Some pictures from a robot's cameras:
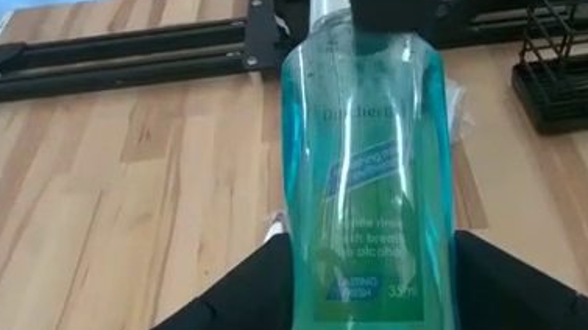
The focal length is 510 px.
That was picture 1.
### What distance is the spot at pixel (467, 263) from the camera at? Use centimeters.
The spot at pixel (467, 263) appears at a camera distance of 8.8cm.

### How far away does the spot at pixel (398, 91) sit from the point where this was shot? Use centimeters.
In this image, the depth of the spot at pixel (398, 91) is roughly 10.3cm.

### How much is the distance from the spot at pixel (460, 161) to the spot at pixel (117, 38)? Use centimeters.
A straight line from the spot at pixel (460, 161) to the spot at pixel (117, 38) would be 40.0cm long.

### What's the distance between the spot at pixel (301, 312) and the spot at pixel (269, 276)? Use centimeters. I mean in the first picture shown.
The spot at pixel (269, 276) lies at a distance from the spot at pixel (301, 312) of about 1.3cm.

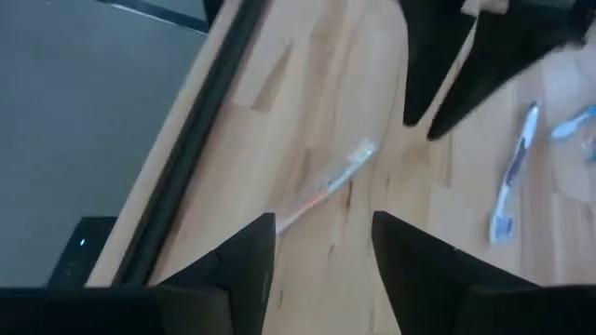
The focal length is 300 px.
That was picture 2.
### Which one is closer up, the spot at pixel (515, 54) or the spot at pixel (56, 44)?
For the spot at pixel (515, 54) versus the spot at pixel (56, 44), closer to the camera is the spot at pixel (515, 54).

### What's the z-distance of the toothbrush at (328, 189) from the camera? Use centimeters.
From the lens, the toothbrush at (328, 189) is about 29.1cm away.

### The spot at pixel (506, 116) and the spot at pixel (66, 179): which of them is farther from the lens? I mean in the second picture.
When the spot at pixel (506, 116) and the spot at pixel (66, 179) are compared by camera distance, the farther is the spot at pixel (66, 179).

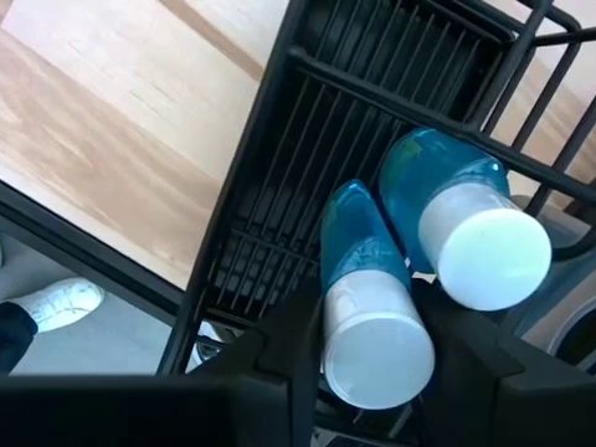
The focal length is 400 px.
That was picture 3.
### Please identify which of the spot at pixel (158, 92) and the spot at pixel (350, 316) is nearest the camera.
Looking at the spot at pixel (158, 92) and the spot at pixel (350, 316), the camera sits closer to the spot at pixel (350, 316).

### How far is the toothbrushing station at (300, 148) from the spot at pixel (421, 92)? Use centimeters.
The straight-line distance between the toothbrushing station at (300, 148) and the spot at pixel (421, 92) is 5.3cm.

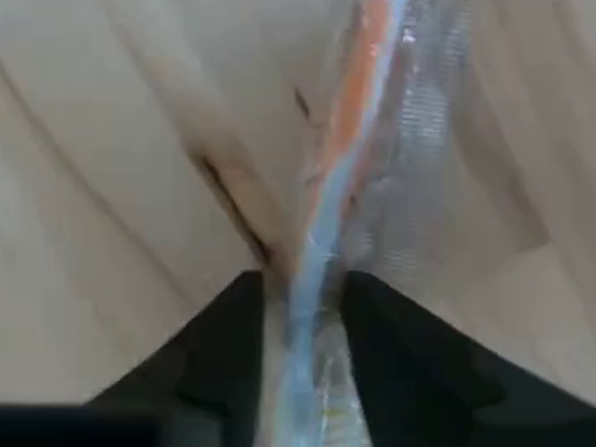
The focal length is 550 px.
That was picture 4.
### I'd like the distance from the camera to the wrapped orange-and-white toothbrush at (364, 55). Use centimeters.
The depth of the wrapped orange-and-white toothbrush at (364, 55) is 9.9cm.

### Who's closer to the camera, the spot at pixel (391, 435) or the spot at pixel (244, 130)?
Looking at the spot at pixel (391, 435) and the spot at pixel (244, 130), the camera sits closer to the spot at pixel (391, 435).

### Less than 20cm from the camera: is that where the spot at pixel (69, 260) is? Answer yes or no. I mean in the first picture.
No

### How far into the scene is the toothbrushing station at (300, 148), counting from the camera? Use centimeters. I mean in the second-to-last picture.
The toothbrushing station at (300, 148) is at a depth of 16.2cm.

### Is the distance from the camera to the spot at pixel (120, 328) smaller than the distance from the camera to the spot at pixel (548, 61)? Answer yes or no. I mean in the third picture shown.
No

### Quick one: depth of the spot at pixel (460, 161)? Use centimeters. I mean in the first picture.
The distance between the lens and the spot at pixel (460, 161) is 40.9cm.

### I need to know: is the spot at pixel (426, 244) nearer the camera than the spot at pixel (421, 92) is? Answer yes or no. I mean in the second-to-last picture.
Yes

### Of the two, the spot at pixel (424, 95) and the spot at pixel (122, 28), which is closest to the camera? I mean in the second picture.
Comparing how far the spot at pixel (424, 95) and the spot at pixel (122, 28) are from the camera, the nearer is the spot at pixel (424, 95).

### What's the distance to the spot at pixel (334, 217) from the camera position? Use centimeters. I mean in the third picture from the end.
The camera sees the spot at pixel (334, 217) at a depth of 28.2cm.

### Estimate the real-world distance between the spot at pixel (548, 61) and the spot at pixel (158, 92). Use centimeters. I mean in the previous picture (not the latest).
As the crow flies, the spot at pixel (548, 61) to the spot at pixel (158, 92) is 16.0cm.

